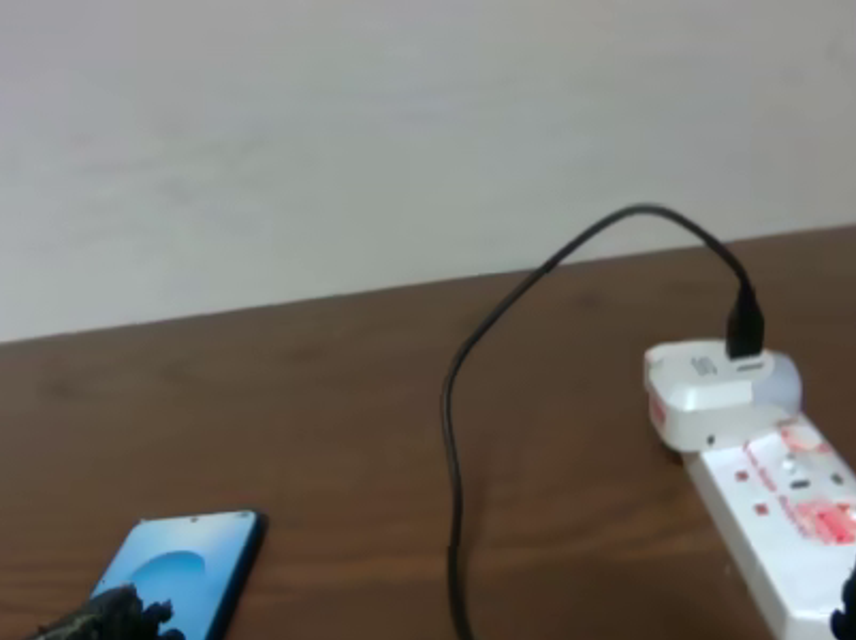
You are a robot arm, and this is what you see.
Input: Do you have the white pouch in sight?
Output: No
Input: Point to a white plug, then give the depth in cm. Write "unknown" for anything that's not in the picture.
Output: (718, 385), 32.8 centimetres
